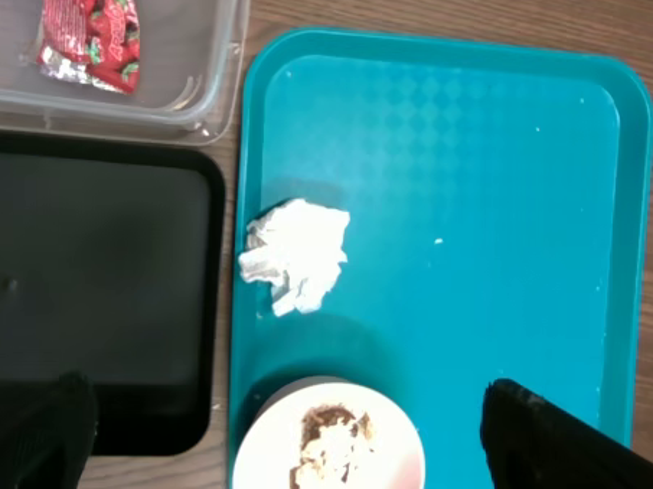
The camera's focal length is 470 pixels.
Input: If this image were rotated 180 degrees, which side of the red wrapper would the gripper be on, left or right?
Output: left
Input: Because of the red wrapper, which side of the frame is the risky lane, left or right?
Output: left
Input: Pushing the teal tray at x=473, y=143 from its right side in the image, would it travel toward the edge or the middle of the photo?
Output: the middle
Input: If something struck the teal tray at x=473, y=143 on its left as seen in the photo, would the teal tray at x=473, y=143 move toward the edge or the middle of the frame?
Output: the edge
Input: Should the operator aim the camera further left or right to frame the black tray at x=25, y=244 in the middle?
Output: left
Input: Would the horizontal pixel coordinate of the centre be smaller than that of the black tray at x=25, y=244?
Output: no
